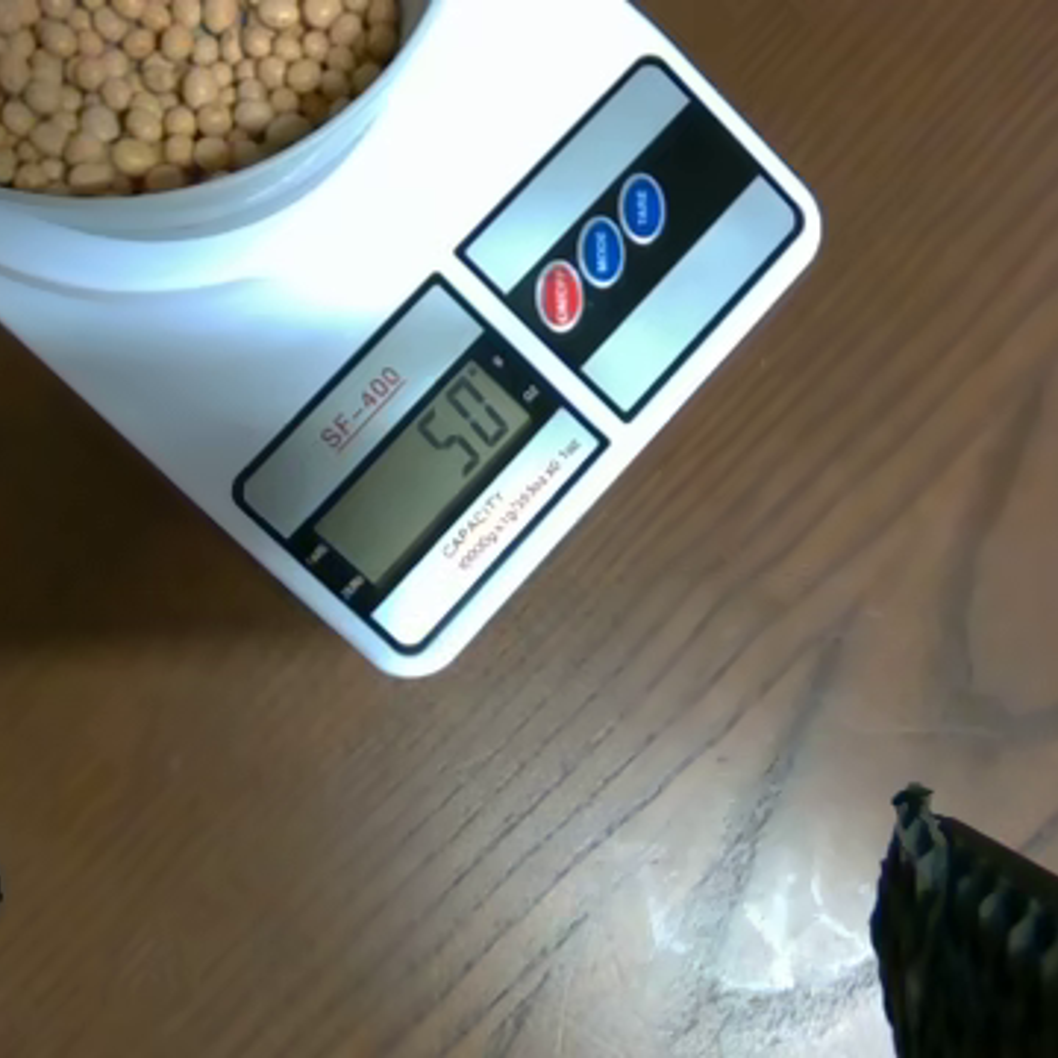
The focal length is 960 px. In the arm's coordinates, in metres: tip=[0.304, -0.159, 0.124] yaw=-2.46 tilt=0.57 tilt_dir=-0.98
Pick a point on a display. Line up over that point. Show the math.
Display: at (471, 427)
Spot straight below the gripper: (408, 737)
Gap right in the picture: about 0.013 m
Gap up in the picture: about 0.070 m
Picture right, in the arm's axes = (cos(yaw), sin(yaw)) = (cos(-2.46), sin(-2.46)) = (-0.777, -0.630)
Picture up, in the arm's axes = (-sin(yaw), cos(yaw)) = (0.630, -0.777)
Move = gap right * picture right + gap up * picture up = 0.013 * (-0.777, -0.630) + 0.070 * (0.630, -0.777) = (0.034, -0.063) m
Goal = tip + move = (0.304, -0.159) + (0.034, -0.063) = (0.338, -0.222) m
Length of the move = sqrt(0.034^2 + (-0.063)^2) = 0.072 m
Lined up before moving (within 0.02 m)? 0.072 >= 0.02, so no
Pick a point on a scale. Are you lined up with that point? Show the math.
Scale: at (398, 395)
Spot straight below the gripper: (408, 737)
Gap right in the picture: about -0.004 m
Gap up in the picture: about 0.076 m
Picture right, in the arm's axes = (cos(yaw), sin(yaw)) = (cos(-2.46), sin(-2.46)) = (-0.777, -0.630)
Picture up, in the arm's axes = (-sin(yaw), cos(yaw)) = (0.630, -0.777)
Move = gap right * picture right + gap up * picture up = -0.004 * (-0.777, -0.630) + 0.076 * (0.630, -0.777) = (0.051, -0.057) m
Goal = tip + move = (0.304, -0.159) + (0.051, -0.057) = (0.355, -0.216) m
Length of the move = sqrt(0.051^2 + (-0.057)^2) = 0.076 m
Lined up (within 0.02 m)? 0.076 >= 0.02, so no
